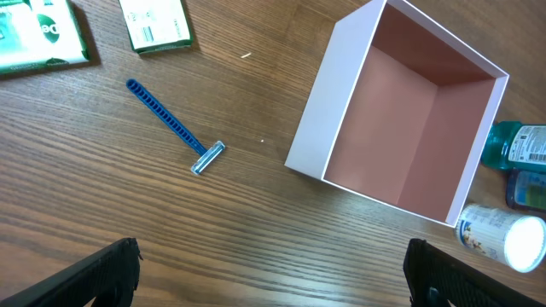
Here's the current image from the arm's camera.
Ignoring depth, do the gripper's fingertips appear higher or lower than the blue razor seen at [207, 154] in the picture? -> Lower
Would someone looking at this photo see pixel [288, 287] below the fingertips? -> Yes
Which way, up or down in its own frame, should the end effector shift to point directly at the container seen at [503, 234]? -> Down
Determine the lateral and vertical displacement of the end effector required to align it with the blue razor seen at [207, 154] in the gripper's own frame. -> Left by 2.8 inches / down by 2.3 inches
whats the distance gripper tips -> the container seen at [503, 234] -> 17.0 inches
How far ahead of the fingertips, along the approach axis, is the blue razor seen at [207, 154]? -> 7.7 inches
